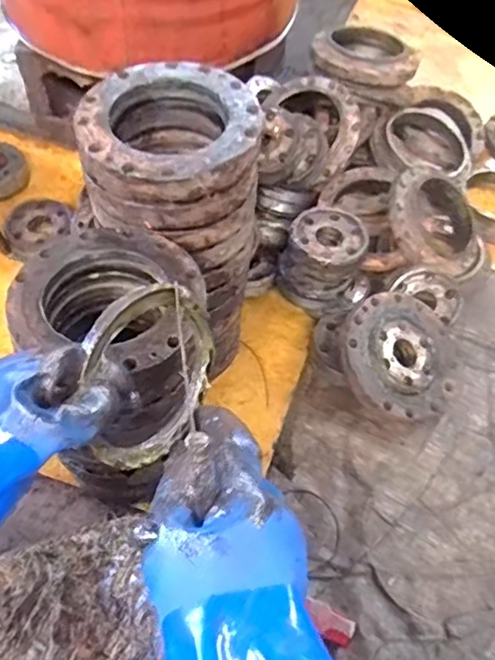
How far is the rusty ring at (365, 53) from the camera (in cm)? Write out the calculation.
Opposite edges: (311, 47), (419, 64)
Actual size ≈ 19.9 cm
Size in the image = √((419 − 311)² + (64 − 47)²) = 109 px
Focal length ≈ 600 px
Depth = focal length × actual size ÷ size in the image = 600 × 19.9 ÷ 109 = 109.5 cm
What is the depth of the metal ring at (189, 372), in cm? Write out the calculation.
Opposite edges: (148, 286), (148, 465)
Actual size ≈ 15.0 cm
Size in the image = 465 − 286 = 179 px
Depth = focal length × actual size ÷ size in the image = 600 × 15.0 ÷ 179 = 50.3 cm
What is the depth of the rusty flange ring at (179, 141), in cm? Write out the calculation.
Opposite edges: (72, 127), (262, 127)
Actual size ≈ 20.8 cm
Size in the image = 262 − 72 = 190 px
Depth = focal length × actual size ÷ size in the image = 600 × 20.8 ÷ 190 = 65.7 cm
